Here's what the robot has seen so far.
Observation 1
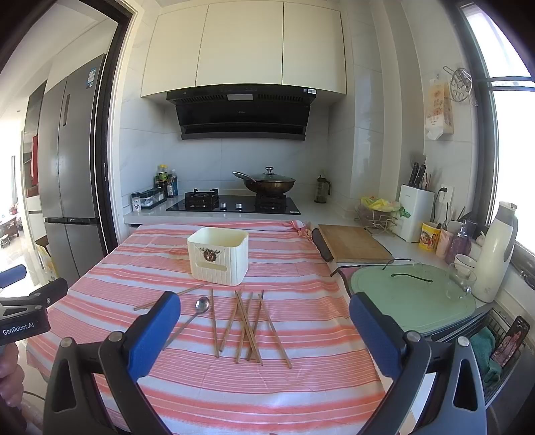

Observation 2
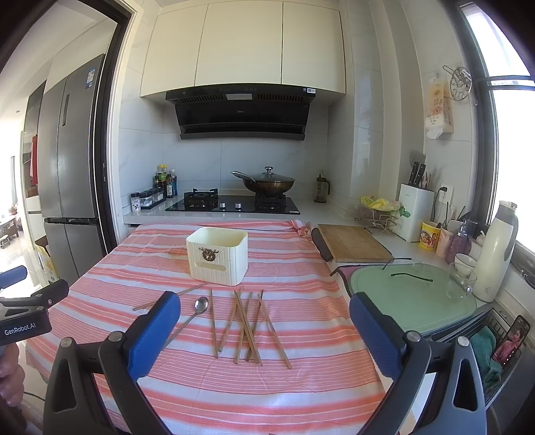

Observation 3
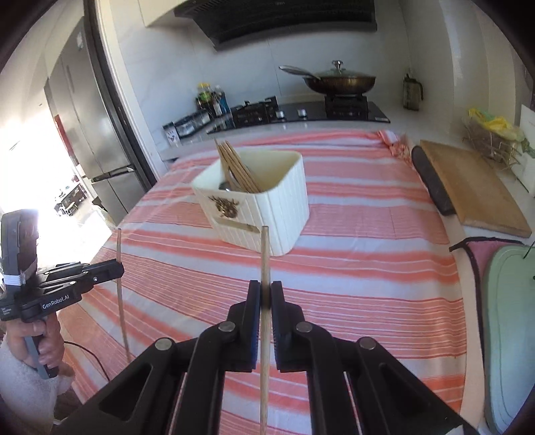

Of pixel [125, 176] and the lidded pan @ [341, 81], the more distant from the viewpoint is pixel [125, 176].
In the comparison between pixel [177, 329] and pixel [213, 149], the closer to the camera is pixel [177, 329].
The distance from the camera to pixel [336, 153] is 53.8 cm.
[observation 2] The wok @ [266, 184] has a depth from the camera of 109.6 cm.
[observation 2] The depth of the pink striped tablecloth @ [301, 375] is 30.3 cm.
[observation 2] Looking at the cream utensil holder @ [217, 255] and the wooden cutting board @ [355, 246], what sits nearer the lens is the cream utensil holder.
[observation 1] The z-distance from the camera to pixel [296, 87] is 93.8 cm.
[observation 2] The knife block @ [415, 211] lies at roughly 71.4 cm from the camera.
